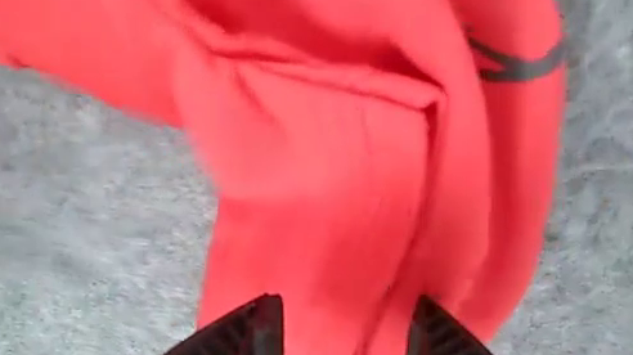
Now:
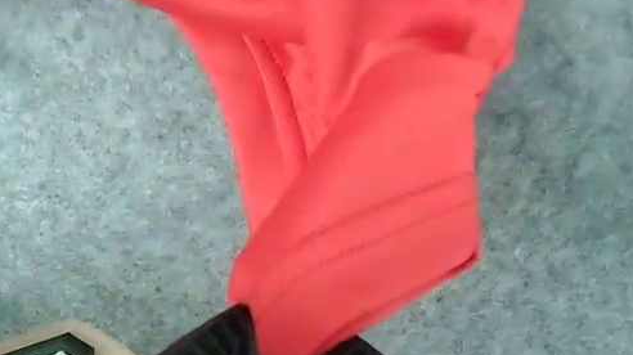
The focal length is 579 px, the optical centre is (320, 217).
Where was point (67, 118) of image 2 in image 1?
[120, 322]
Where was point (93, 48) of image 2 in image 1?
[156, 272]
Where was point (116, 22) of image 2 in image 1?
[184, 256]
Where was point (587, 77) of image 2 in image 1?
out of view
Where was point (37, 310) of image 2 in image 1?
out of view
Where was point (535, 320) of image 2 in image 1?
out of view
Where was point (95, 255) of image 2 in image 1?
out of view
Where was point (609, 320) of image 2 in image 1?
out of view
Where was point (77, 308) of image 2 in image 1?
out of view
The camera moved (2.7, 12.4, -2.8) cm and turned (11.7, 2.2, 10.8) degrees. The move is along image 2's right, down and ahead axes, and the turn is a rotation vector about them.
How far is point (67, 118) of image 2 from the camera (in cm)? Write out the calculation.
Same point in image 1: (120, 322)
Lens distortion: small
Corrected for the turn = (120, 322) rotated by (-11.7, -2.2, -10.8) degrees = (117, 495)
Parallax in y = 495 − 118 = 377 px
Pixels from centre = 495 − 217 = 278 px
Depth = (focal length × move down − pixels from centre × move ahead) / parallax = (579 × 12.4 − 278 × (-2.8)) / 377 = (7179.6 − (-778.4)) / 377 = 7958 / 377 = 21.1 cm
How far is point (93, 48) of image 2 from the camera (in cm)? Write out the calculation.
Same point in image 1: (156, 272)
Lens distortion: small
Corrected for the turn = (156, 272) rotated by (-11.7, -2.2, -10.8) degrees = (149, 431)
Parallax in y = 431 − 48 = 383 px
Pixels from centre = 431 − 217 = 214 px
Depth = (focal length × move down − pixels from centre × move ahead) / parallax = (579 × 12.4 − 214 × (-2.8)) / 383 = (7179.6 − (-599.2)) / 383 = 7778.8 / 383 = 20.3 cm
